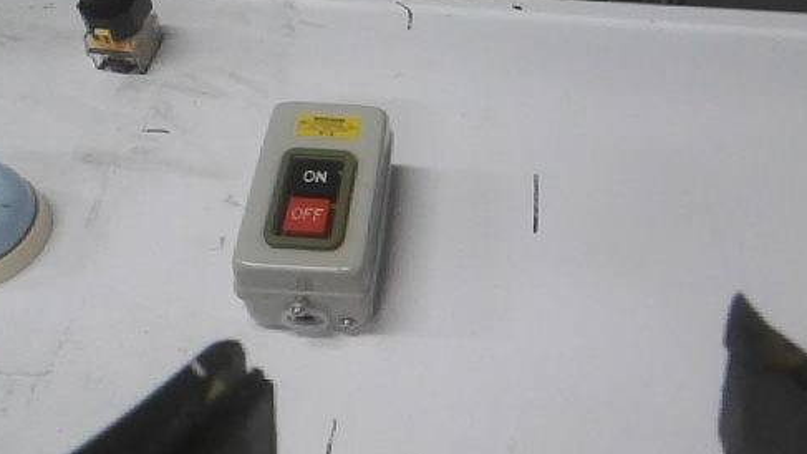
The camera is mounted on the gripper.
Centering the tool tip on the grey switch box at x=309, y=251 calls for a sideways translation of 2.9 inches to the left.
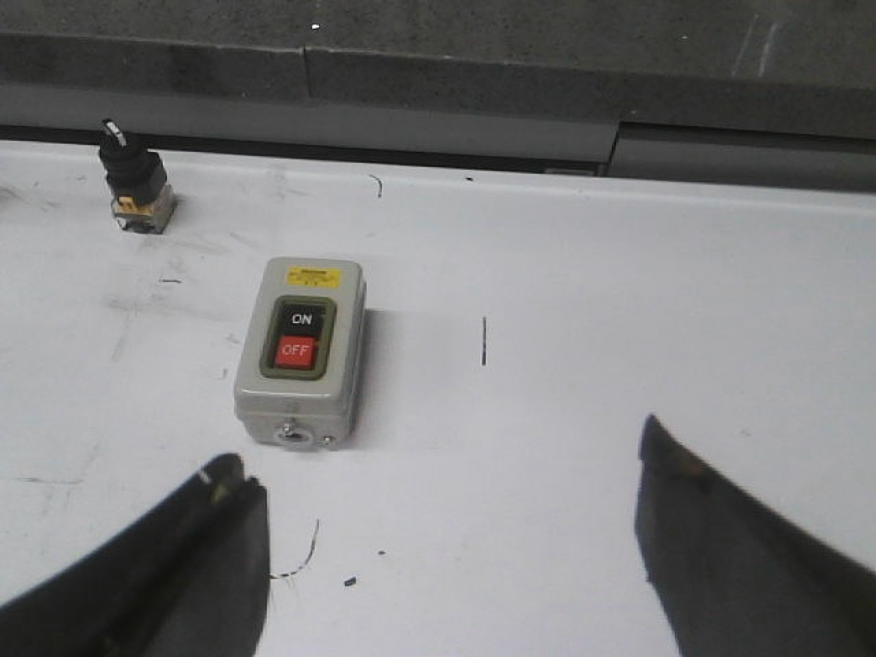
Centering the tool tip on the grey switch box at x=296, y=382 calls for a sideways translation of 2.9 inches to the left.
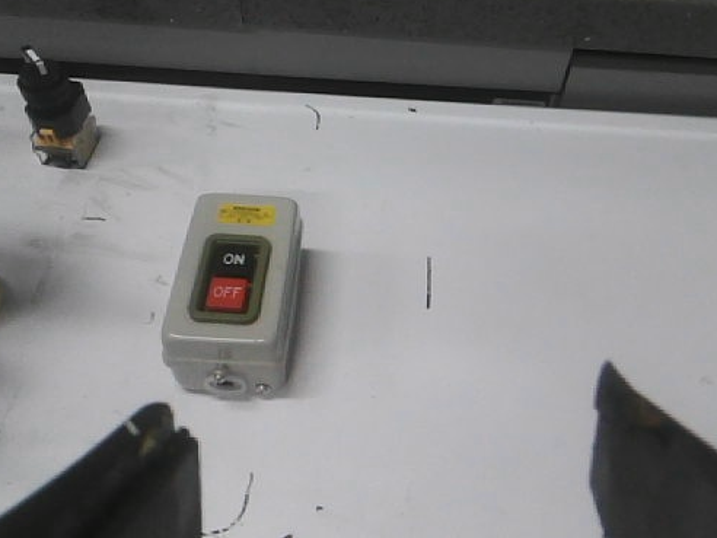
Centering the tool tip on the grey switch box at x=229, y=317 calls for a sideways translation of 2.9 inches to the left.
